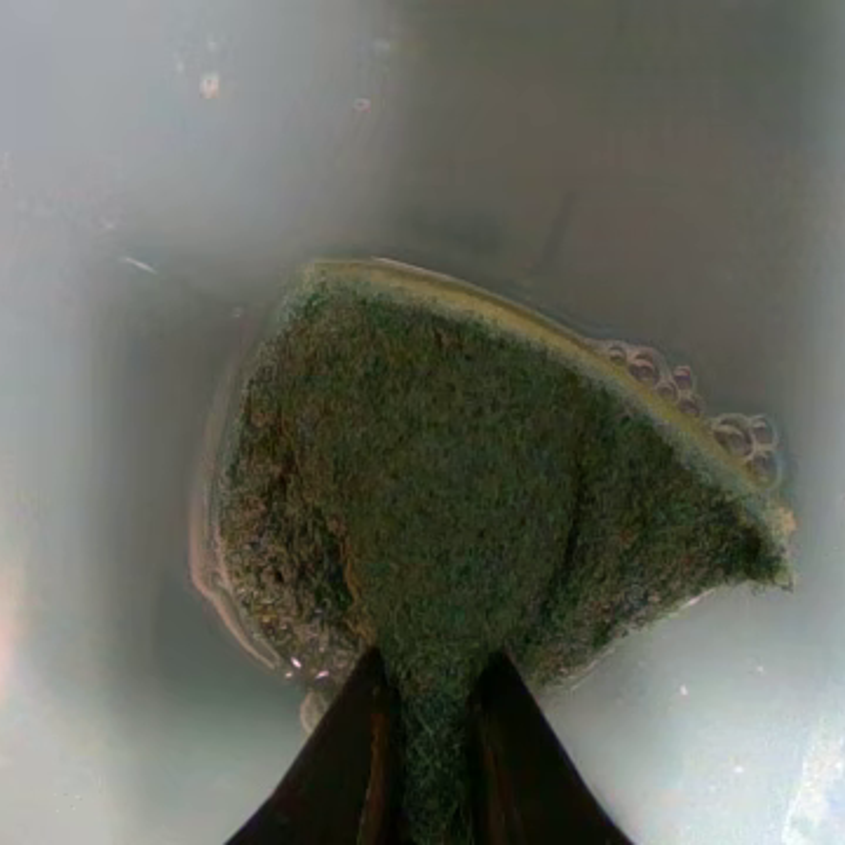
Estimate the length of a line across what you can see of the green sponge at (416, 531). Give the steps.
Physical span ≈ 6.5 cm
Endpoints: (259, 659), (644, 347)
Span in pixels = √((644 − 259)² + (659 − 347)²) = 496 px
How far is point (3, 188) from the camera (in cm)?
8.6
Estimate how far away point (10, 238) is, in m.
0.09
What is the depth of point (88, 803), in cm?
10.1
